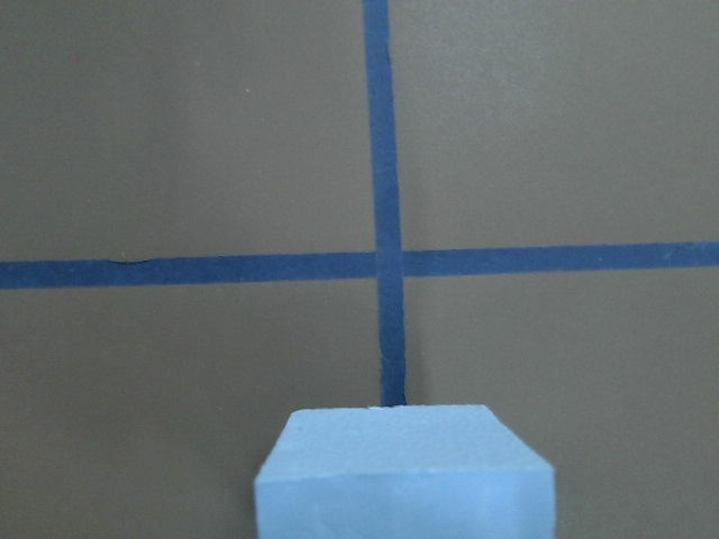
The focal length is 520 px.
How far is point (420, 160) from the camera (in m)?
0.20
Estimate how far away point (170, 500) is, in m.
0.19
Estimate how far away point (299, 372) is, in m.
0.19
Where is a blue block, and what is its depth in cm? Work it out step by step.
Location: (408, 472)
Edges: (260, 472), (553, 472)
Size in the image = 553 - 260 = 293 px
True size: about 5.7 cm
Depth = focal length * true size / size in the image = 520 * 5.7 / 293 = 10.1 cm
